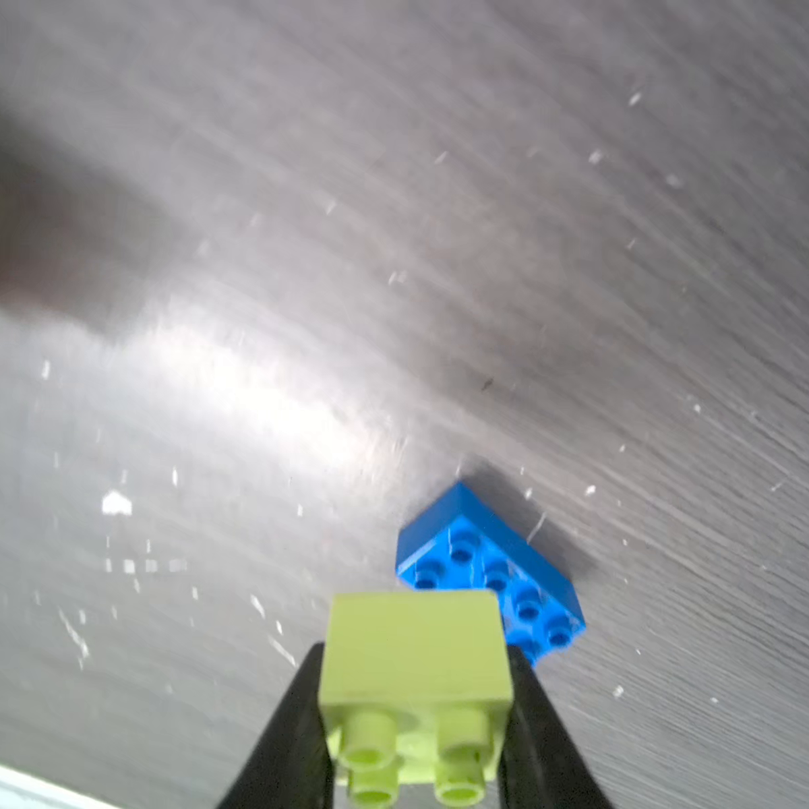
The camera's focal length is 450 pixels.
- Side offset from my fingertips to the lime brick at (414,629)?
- left 0.3 centimeters
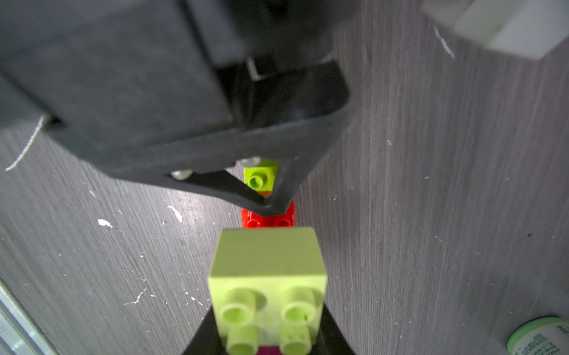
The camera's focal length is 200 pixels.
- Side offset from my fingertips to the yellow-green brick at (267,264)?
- left 0.2 centimeters
